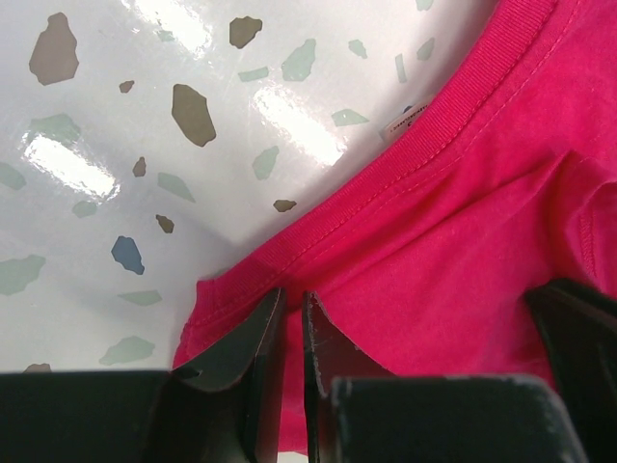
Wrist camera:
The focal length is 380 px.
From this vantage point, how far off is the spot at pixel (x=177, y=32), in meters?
approximately 0.120 meters
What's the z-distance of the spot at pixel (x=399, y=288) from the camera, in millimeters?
approximately 167 millimeters
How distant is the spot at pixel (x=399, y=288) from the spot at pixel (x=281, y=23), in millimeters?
approximately 115 millimeters
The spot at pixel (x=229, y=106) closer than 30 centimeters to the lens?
yes
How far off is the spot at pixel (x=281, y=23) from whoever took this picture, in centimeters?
approximately 12.8 centimeters
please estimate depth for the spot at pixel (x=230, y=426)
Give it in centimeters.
approximately 7.1 centimeters
